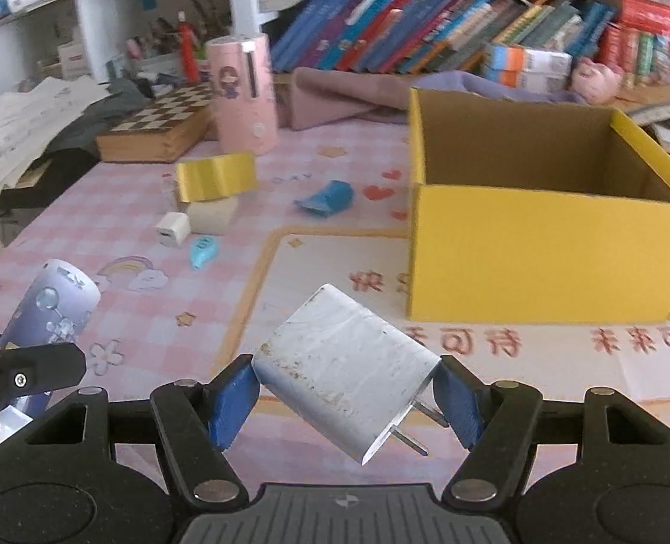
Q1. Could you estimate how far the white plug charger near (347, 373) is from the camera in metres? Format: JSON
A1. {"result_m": 0.122}

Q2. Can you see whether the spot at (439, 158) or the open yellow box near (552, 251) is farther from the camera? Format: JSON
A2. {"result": "spot at (439, 158)"}

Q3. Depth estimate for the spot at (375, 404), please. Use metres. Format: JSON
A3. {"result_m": 0.117}

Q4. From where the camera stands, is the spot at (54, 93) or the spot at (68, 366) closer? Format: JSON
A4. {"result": "spot at (68, 366)"}

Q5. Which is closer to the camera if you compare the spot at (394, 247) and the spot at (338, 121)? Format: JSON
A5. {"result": "spot at (394, 247)"}

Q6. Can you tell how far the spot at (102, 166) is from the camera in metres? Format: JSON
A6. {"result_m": 0.594}

